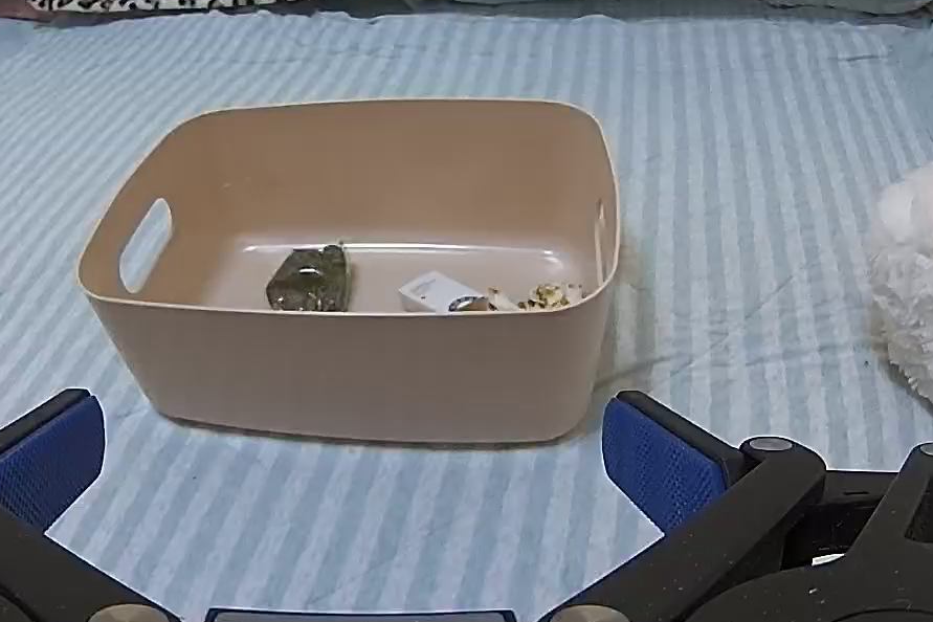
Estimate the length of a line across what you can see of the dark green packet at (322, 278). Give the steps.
Real size ≈ 5.5 cm
Opposite edges: (271, 278), (352, 278)
Size in pixels = 352 - 271 = 81 px
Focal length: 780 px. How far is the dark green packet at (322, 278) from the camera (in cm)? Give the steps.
Depth = focal length · real size / size in pixels = 780 · 5.5 / 81 = 53.0 cm
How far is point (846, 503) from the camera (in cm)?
7.5
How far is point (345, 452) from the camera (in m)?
0.43
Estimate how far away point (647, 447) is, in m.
0.11
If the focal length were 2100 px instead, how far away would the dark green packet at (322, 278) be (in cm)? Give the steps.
Depth = focal length · real size / size in pixels = 2100 · 5.5 / 81 = 142.6 cm
